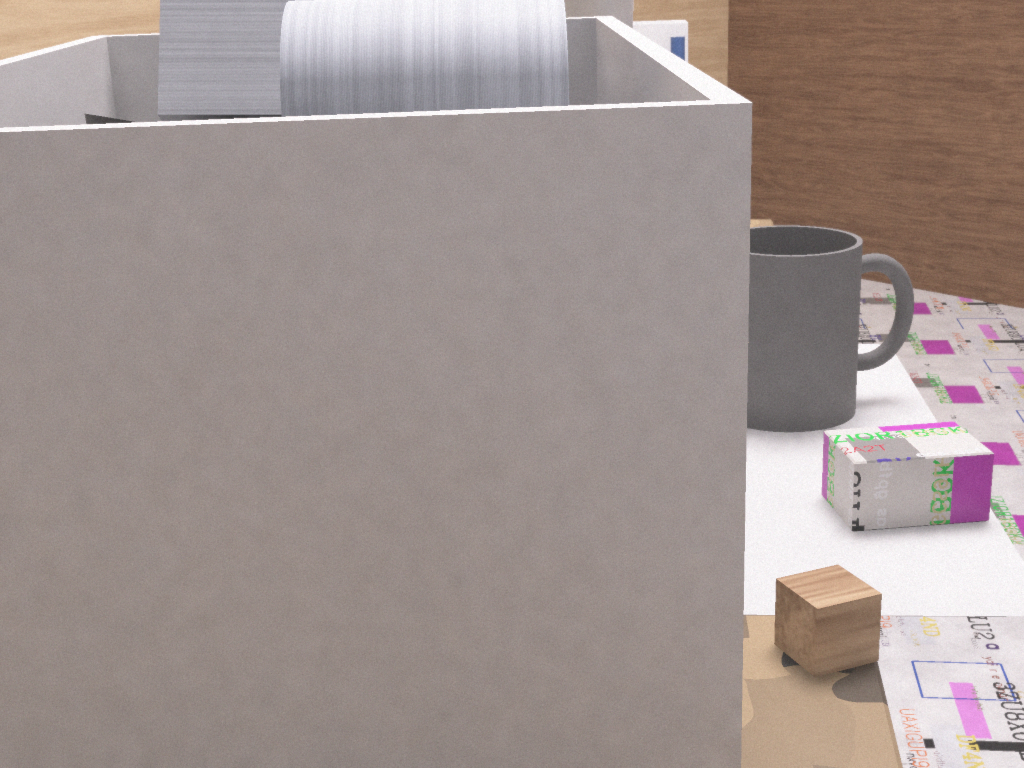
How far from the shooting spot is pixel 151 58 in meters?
0.69

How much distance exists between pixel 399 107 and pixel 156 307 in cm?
14.5

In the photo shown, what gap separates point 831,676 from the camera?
50.8cm

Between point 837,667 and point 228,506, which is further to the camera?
point 837,667

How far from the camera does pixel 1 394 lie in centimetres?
35.8

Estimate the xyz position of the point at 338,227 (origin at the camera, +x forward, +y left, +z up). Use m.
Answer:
(0.347, 0.043, 0.039)

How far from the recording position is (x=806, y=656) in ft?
1.68

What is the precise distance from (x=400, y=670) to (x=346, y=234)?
0.12 metres

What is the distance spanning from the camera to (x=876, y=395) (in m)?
0.81

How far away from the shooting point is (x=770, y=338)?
29.11 inches

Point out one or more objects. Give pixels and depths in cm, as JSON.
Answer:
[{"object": "cube", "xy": [827, 620], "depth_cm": 50.3}, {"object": "mug", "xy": [812, 325], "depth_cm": 73.5}]

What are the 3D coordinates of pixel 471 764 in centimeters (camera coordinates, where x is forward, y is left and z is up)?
(39.5, 1.1, -10.8)

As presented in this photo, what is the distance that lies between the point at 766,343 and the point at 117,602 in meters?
0.44

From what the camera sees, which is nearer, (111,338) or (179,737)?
(111,338)

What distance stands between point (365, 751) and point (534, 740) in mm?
48

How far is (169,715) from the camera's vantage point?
388 millimetres

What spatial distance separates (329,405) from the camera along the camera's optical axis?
0.36 meters

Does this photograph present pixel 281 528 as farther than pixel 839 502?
No
